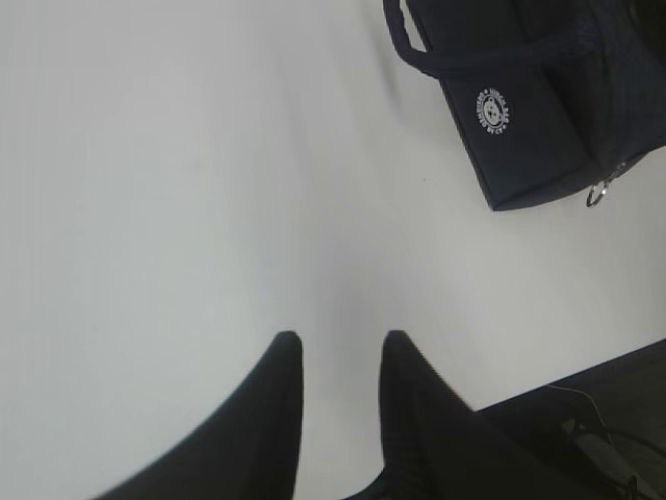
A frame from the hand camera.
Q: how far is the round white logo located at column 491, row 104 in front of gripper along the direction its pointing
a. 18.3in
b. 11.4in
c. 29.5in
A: b
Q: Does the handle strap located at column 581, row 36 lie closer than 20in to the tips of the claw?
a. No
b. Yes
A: b
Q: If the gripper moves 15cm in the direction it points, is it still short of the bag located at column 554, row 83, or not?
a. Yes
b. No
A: a
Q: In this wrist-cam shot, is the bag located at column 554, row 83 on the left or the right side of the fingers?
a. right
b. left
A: a
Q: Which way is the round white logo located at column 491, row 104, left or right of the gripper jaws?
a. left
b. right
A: b
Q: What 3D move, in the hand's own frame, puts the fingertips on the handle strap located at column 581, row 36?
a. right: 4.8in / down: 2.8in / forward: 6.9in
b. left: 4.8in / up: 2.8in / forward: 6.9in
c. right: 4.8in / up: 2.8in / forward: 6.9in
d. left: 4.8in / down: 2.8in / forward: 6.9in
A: c
